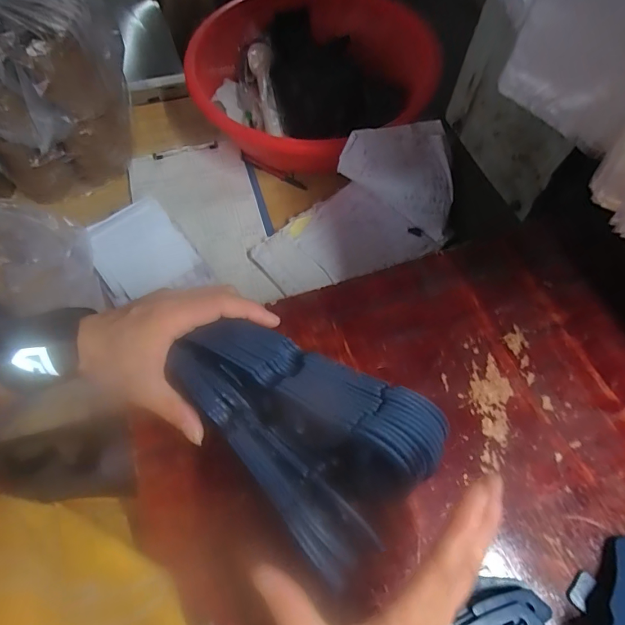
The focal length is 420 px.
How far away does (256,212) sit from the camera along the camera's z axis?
2.296 feet

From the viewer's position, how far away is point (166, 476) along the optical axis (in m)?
0.328

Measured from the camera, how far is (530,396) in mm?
355

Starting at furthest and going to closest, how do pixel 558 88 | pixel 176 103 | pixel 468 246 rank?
pixel 176 103, pixel 468 246, pixel 558 88

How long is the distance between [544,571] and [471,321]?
0.630 feet

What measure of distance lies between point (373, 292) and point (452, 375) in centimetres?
10.1

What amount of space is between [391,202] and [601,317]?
1.086ft

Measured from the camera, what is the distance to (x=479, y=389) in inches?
14.06

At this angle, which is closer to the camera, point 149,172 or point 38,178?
point 38,178

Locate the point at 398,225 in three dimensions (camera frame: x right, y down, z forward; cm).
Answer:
(13.9, -14.1, 68.8)

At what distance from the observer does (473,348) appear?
37.4 cm

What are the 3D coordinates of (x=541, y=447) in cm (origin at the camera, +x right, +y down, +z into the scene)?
(17.9, 10.6, 33.7)

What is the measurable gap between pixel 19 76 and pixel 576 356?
2.391ft

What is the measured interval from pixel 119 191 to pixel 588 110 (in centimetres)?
70.3

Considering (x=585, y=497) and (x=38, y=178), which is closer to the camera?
(x=585, y=497)

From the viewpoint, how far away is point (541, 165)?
43.0 cm

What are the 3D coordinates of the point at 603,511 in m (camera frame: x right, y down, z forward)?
(0.211, 0.144, 0.313)

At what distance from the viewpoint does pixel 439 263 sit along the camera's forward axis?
1.350 ft

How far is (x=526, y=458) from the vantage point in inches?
13.08

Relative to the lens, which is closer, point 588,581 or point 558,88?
point 588,581

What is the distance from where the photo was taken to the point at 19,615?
18.5 cm

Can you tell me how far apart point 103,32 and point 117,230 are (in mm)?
291

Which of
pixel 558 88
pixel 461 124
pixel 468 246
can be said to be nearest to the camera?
pixel 558 88
